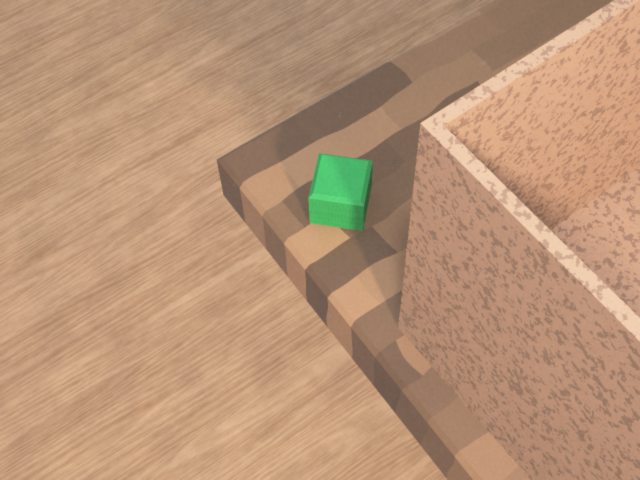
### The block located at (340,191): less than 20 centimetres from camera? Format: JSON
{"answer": false}

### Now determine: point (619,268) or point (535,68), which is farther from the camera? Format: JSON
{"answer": "point (619,268)"}

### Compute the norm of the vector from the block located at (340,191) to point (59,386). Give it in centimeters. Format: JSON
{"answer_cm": 99.6}

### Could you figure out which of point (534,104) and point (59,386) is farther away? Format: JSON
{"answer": "point (59,386)"}

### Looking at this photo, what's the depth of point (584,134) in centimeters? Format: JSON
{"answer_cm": 31.8}

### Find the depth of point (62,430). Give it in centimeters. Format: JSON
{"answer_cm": 124.2}

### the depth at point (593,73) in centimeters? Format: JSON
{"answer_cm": 28.6}

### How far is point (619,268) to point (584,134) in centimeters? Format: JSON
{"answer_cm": 6.6}

